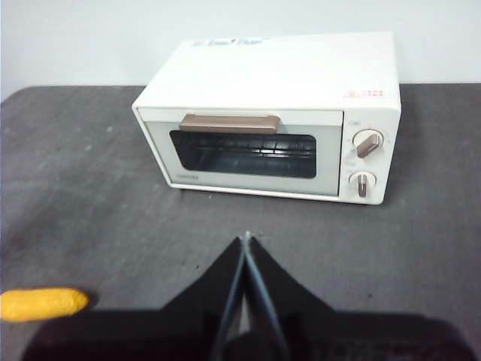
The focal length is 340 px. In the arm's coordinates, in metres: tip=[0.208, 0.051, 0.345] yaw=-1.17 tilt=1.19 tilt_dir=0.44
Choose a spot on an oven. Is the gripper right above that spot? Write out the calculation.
Oven: pixel (270, 121)
Spot straight below the gripper: below the image
Gap right in the image ≈ 0.018 m
Gap up in the image ≈ 0.286 m
Image right, in the arm's axes = (cos(yaw), sin(yaw)) = (cos(-1.17), sin(-1.17)) = (0.390, -0.921)
Image up, in the arm's axes = (-sin(yaw), cos(yaw)) = (0.921, 0.390)
Move = gap right × image right + gap up × image up = 0.018 × (0.390, -0.921) + 0.286 × (0.921, 0.390) = (0.270, 0.095) m
Goal = tip + move = (0.208, 0.051) + (0.270, 0.095) = (0.478, 0.146) m
Distance to move = √(0.270² + 0.095²) = 0.286 m
Lined up (within 0.02 m)? 0.286 ≥ 0.02, so no
